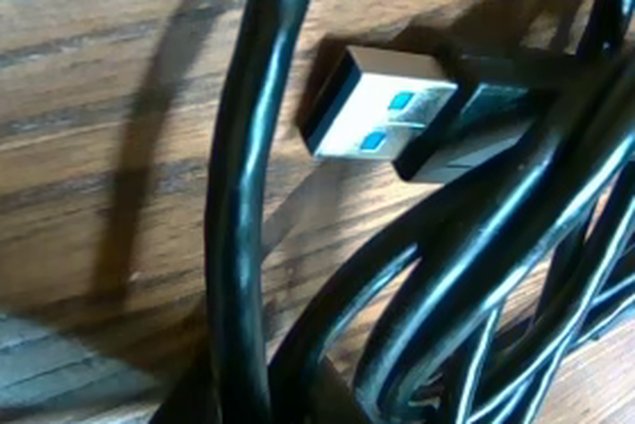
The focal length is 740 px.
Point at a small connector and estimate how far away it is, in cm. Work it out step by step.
Pixel: (386, 91)
Edges: (345, 157), (410, 56)
Size in the image = sqrt((410 - 345)^2 + (157 - 56)^2) = 120 px
True size: about 1.3 cm
Distance = focal length * true size / size in the image = 740 * 1.3 / 120 = 8.0 cm
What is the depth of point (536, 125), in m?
0.079
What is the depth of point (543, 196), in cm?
7.7
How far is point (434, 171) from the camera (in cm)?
8.5
